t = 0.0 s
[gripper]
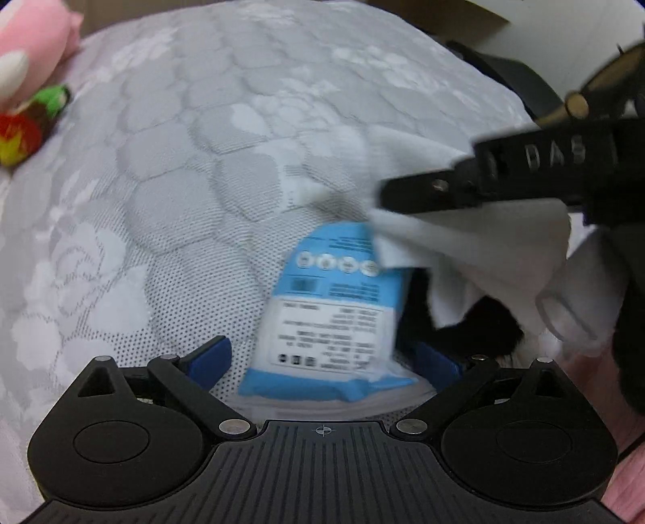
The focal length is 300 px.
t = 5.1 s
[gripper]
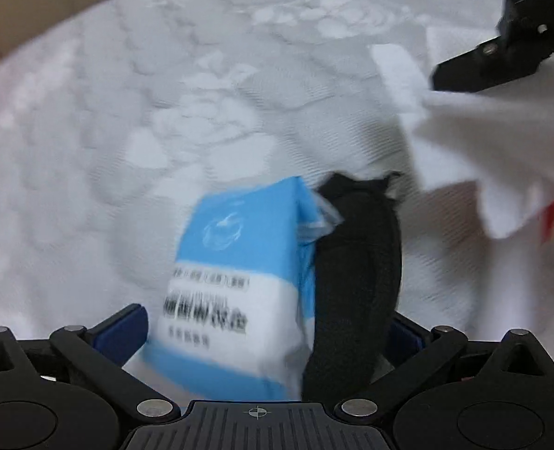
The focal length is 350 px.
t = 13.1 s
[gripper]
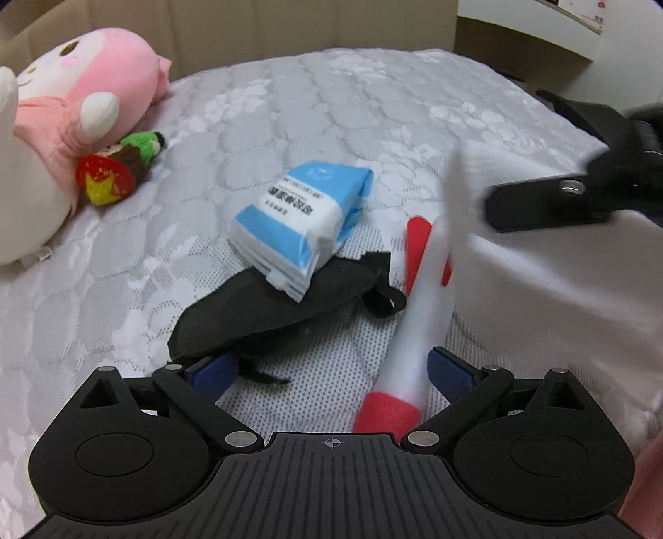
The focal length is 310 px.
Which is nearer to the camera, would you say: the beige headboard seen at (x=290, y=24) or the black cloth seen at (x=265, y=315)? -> black cloth
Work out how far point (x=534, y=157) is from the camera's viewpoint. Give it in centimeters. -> 31.9
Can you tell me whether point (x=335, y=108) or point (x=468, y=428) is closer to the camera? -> point (x=468, y=428)
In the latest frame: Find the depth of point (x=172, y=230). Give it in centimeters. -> 25.0
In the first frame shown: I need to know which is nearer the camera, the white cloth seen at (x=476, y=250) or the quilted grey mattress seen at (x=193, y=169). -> white cloth
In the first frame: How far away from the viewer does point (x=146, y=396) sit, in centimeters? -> 8.4
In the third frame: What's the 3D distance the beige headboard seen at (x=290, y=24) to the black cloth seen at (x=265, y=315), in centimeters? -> 68.7
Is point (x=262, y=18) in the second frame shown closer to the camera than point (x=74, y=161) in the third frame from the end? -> no
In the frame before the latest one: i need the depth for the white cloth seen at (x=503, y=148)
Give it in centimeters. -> 12.2
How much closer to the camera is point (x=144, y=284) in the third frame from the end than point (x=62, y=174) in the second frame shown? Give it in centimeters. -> 8.6
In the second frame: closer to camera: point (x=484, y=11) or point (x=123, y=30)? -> point (x=484, y=11)
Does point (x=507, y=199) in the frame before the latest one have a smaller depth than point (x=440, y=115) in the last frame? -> yes
